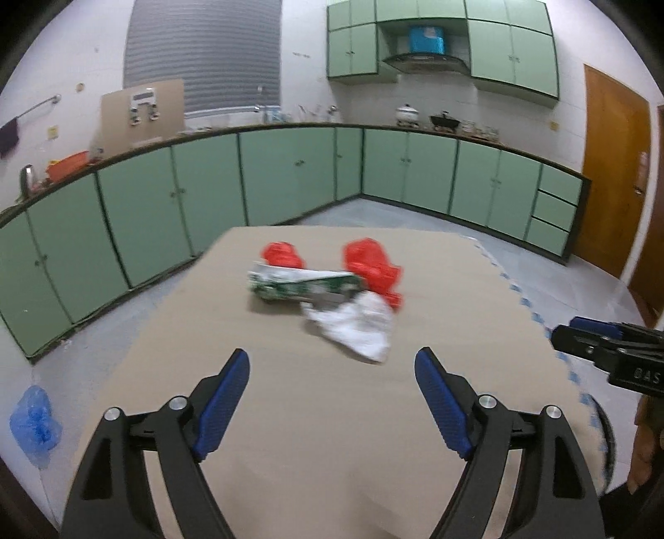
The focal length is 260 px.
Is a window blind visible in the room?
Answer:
Yes, a grey window blind is visible.
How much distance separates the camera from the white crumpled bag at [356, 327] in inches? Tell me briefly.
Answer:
That's 10.3 inches.
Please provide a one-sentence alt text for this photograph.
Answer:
A robotic gripper with blue-padded fingers faces a beige table holding crumpled bags in a kitchen with green cabinets.
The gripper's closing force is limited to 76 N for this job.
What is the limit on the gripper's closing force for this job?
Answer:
76 N
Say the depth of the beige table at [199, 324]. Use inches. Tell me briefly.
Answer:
Maybe 11.3 inches.
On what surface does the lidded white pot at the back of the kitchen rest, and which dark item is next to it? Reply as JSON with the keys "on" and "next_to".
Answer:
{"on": "countertop", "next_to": "black pot"}
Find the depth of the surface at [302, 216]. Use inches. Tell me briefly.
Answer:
Roughly 77.3 inches from the viewpoint.
